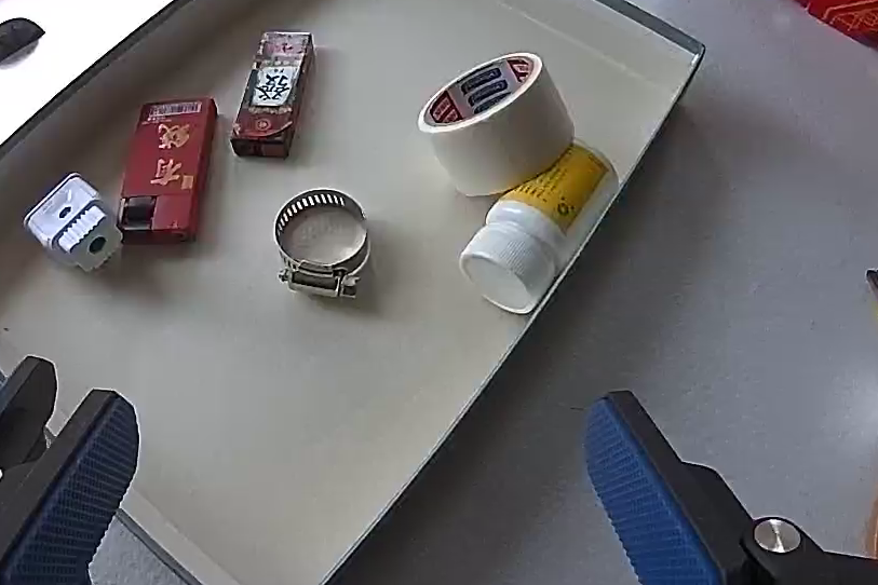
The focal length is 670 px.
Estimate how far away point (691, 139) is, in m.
0.280
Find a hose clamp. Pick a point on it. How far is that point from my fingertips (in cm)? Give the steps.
Where the fingertips would meet: pixel (366, 402), depth ≈ 12.9 cm
Hose clamp: pixel (322, 243), depth ≈ 25.3 cm
Forward = object depth − fingertip depth = 25.3 − 12.9 = 12.4 cm
Right of the fingertips ≈ -1.6 cm
Down from the fingertips ≈ -2.7 cm
Distance = √(forward² + right² + down²) = √(12.4² + (-1.6)² + (-2.7)²) = 12.8 cm
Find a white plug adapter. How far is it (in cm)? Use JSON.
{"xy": [73, 229], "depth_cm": 23.2}
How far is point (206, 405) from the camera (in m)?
0.225
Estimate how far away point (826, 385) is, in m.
0.216
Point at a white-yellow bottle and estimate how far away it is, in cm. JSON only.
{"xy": [535, 227], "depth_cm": 21.8}
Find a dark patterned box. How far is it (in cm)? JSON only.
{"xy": [275, 94], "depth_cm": 28.0}
